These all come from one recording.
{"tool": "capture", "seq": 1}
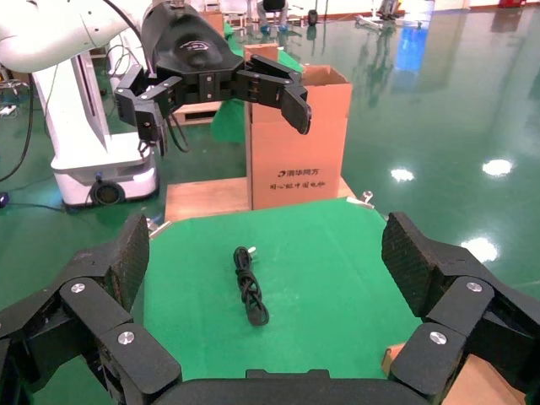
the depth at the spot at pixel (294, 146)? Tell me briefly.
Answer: Looks like 5.5ft.
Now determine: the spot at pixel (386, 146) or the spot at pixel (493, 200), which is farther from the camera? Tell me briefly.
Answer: The farther one is the spot at pixel (386, 146).
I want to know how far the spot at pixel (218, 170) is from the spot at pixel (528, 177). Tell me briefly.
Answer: It's about 6.7ft.
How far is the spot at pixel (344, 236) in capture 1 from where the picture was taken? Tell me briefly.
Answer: Its depth is about 3.0ft.
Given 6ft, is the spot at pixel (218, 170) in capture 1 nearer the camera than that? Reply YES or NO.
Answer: NO.
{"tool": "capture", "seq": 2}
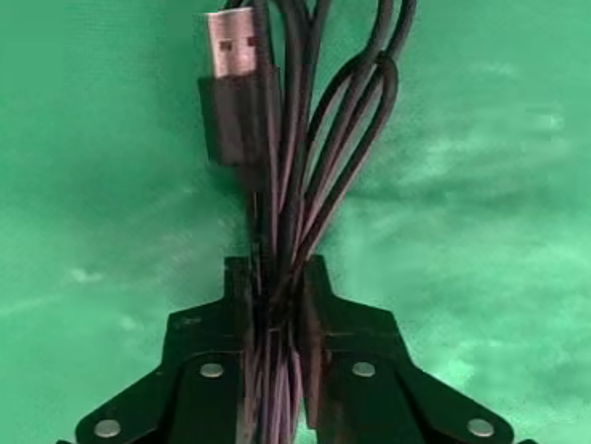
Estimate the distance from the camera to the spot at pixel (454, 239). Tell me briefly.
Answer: 0.6ft.
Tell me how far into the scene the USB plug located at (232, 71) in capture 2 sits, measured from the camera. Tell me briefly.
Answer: Roughly 0.5ft from the viewpoint.
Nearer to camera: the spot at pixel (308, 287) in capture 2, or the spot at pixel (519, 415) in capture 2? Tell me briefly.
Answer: Looks like the spot at pixel (308, 287) in capture 2.
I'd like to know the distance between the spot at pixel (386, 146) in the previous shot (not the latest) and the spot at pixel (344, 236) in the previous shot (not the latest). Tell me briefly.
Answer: I get 6.7ft.
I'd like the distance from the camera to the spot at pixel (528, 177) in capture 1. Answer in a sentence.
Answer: The camera is 7.8ft from the spot at pixel (528, 177) in capture 1.
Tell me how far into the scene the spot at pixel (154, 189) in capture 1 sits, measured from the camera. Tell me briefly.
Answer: Depth: 8.1ft.
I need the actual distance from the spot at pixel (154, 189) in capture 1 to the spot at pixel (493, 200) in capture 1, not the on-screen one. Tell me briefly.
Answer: Roughly 6.9ft.
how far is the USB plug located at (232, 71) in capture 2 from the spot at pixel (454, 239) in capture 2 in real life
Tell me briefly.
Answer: Around 0.2ft, point to point.
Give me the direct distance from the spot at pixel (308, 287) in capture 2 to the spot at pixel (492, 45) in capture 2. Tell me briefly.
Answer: Roughly 0.2ft.
